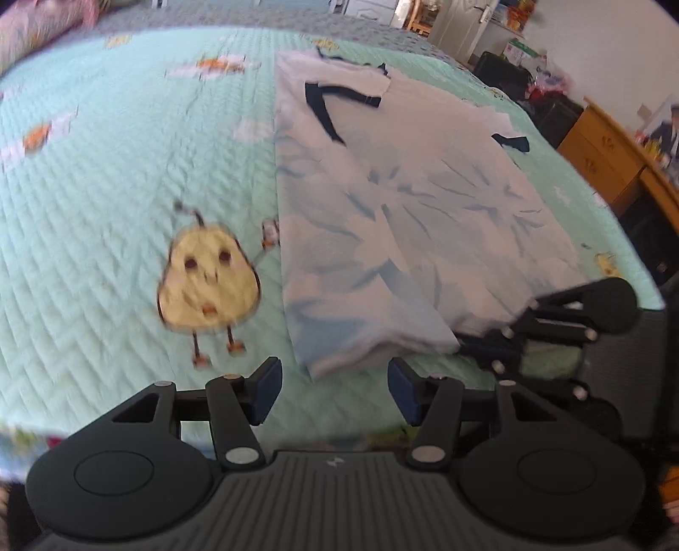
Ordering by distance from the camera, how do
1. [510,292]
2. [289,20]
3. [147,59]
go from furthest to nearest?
[289,20] > [147,59] > [510,292]

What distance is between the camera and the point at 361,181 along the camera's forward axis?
305mm

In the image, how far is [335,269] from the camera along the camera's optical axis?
23.5cm

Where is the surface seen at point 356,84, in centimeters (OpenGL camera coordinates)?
(4.1, 36.7, -48.4)

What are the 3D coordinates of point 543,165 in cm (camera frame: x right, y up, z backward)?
(46.6, 27.4, -55.1)

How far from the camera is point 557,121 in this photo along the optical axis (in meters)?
1.102

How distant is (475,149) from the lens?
0.455 m

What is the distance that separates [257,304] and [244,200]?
0.105 m

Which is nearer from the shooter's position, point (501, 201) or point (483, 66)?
point (501, 201)

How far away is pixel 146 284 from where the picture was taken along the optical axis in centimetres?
19.3

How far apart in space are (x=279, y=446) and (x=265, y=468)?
122mm

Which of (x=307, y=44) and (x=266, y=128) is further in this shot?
(x=307, y=44)

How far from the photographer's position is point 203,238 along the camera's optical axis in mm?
227

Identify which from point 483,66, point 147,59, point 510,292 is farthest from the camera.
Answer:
point 483,66

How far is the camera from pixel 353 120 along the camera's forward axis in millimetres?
393

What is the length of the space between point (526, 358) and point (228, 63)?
63.3 centimetres

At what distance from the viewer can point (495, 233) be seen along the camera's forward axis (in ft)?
1.074

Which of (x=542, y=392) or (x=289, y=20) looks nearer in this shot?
(x=542, y=392)

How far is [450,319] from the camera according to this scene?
0.238 m

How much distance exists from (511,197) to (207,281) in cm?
42.0

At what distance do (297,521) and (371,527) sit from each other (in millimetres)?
12

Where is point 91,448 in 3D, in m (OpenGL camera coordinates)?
(-0.054, -0.036, -0.047)

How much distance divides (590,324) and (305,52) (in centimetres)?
69.2
